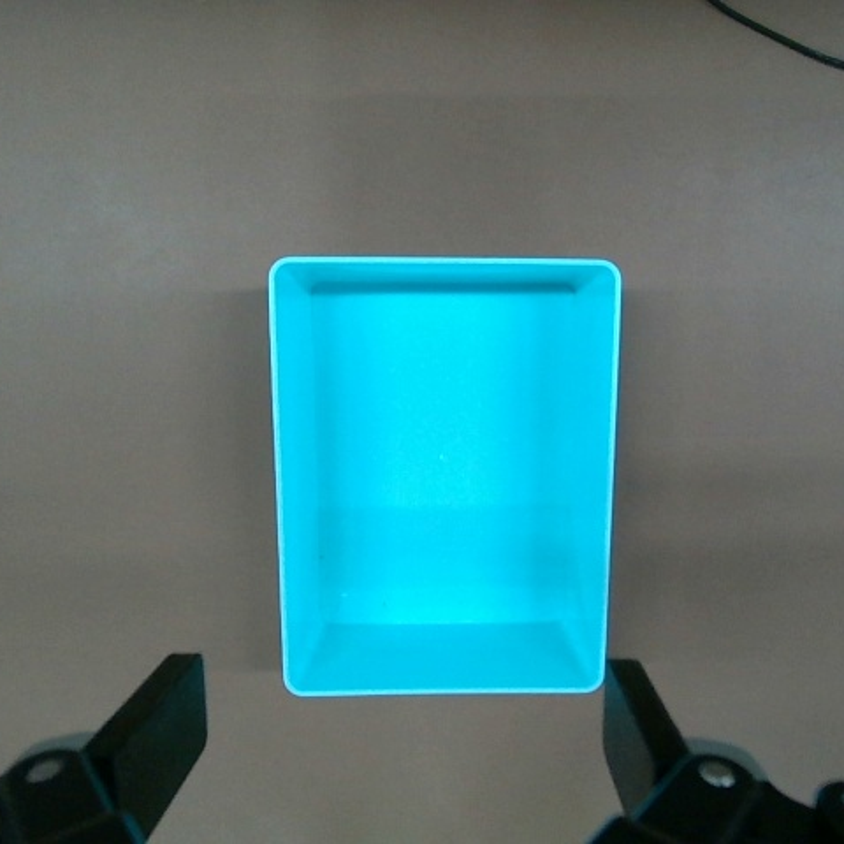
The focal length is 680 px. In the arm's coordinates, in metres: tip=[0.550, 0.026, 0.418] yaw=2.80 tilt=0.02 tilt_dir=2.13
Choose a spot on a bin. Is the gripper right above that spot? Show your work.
Bin: pixel (285, 475)
Where the gripper would land: (432, 433)
Offset right in the image ≈ -0.101 m
Offset up in the image ≈ -0.014 m
Image right, in the arm's axes = (cos(yaw), sin(yaw)) = (cos(2.80), sin(2.80)) = (-0.942, 0.335)
Image up, in the arm's axes = (-sin(yaw), cos(yaw)) = (-0.335, -0.942)
Move = offset right × image right + offset up × image up = -0.101 × (-0.942, 0.335) + (-0.014) × (-0.335, -0.942) = (0.100, -0.021) m
New position = tip + move = (0.550, 0.026) + (0.100, -0.021) = (0.650, 0.005) m
Distance to move = √(0.100² + (-0.021)²) = 0.102 m
Lined up (within 0.02 m)? 0.102 ≥ 0.02, so no
